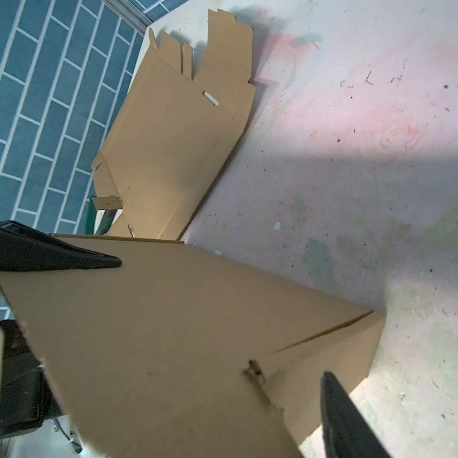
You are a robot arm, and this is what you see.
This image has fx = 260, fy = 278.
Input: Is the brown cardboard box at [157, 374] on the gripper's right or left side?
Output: Left.
